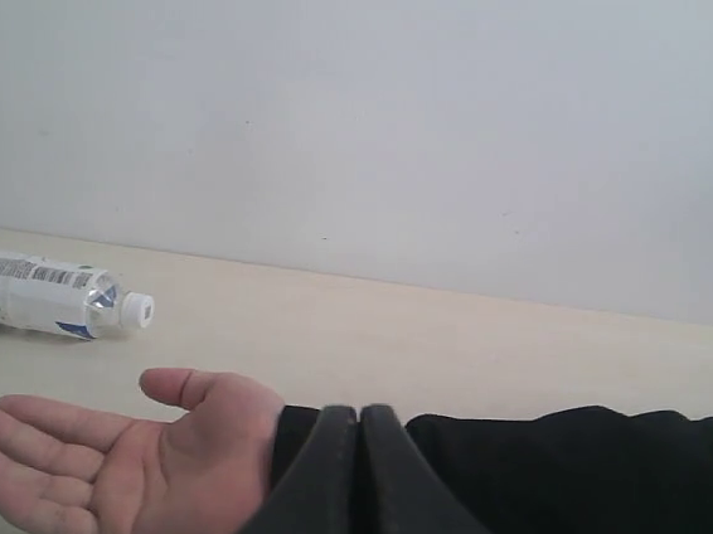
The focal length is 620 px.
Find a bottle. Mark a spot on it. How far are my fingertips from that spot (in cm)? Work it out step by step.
Where the fingertips would meet: pixel (362, 453), depth ~ 12.0 cm
Bottle: pixel (42, 295), depth ~ 52.0 cm
Ahead = object depth - fingertip depth = 52.0 - 12.0 = 40.0 cm
Right of the fingertips ~ -26.1 cm
Down from the fingertips ~ -2.0 cm
Straight-line distance = sqrt(ahead**2 + right**2 + down**2) = sqrt(40.0**2 + (-26.1)**2 + (-2.0)**2) = 47.8 cm
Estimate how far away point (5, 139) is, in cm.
70.6
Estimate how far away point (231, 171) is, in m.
0.688
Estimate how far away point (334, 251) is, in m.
0.714
